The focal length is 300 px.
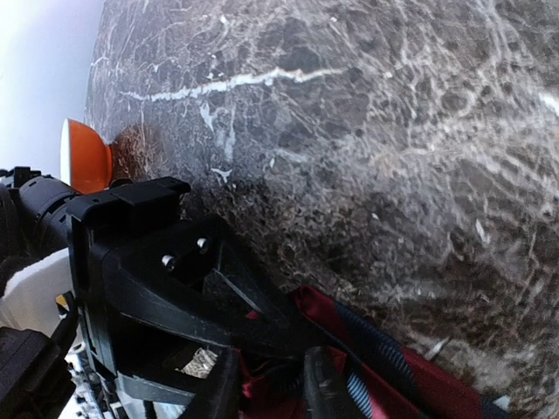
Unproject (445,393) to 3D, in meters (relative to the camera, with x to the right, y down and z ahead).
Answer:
(0.055, 0.058, 0.072)

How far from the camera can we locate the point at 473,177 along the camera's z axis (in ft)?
0.226

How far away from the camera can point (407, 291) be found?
8.6cm

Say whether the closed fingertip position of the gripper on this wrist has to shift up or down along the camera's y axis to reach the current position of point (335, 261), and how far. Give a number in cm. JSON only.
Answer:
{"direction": "up", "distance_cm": 3.3}

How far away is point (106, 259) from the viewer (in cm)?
9.1

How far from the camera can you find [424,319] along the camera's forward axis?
82 millimetres

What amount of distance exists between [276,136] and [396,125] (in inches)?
2.07

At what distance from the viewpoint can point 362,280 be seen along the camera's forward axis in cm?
9.8

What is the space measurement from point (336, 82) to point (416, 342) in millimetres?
93

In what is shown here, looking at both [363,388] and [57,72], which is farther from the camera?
[57,72]

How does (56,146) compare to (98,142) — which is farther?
(56,146)

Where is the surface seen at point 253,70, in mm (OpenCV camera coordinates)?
(-8, -64, 128)

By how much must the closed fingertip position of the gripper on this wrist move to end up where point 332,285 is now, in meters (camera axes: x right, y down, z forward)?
(0.022, -0.024, 0.014)

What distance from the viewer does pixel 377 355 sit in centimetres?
8.9

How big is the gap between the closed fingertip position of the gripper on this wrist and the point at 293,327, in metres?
0.015

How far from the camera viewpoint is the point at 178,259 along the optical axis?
0.359 feet

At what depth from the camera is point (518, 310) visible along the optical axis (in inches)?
2.37

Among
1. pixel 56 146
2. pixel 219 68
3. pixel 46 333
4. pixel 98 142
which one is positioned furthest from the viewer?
pixel 56 146

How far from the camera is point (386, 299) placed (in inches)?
3.62

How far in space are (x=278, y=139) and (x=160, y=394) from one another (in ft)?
0.400

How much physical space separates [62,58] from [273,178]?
1.870 feet

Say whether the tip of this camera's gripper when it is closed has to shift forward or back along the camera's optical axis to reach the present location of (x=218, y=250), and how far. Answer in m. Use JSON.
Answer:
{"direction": "forward", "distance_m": 0.035}

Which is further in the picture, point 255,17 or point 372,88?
point 255,17

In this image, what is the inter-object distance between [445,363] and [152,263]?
0.105 metres

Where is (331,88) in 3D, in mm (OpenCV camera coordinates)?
(22, -44, 100)

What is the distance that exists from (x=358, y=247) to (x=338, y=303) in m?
0.023

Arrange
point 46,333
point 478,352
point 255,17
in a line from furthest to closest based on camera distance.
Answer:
point 255,17 > point 46,333 > point 478,352
